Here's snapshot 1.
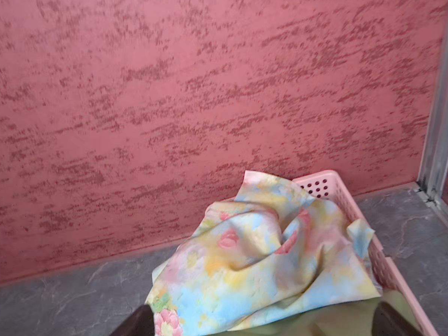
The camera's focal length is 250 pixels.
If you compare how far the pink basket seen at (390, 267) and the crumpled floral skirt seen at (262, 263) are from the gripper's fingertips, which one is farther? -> pink basket
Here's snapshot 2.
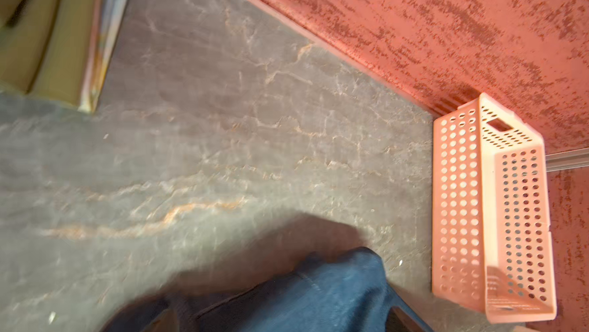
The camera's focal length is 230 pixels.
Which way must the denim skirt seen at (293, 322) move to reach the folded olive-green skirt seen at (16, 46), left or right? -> left
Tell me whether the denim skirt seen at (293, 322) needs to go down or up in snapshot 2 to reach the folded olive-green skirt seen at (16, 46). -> up
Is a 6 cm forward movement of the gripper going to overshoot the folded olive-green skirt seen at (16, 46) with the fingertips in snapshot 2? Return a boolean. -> False
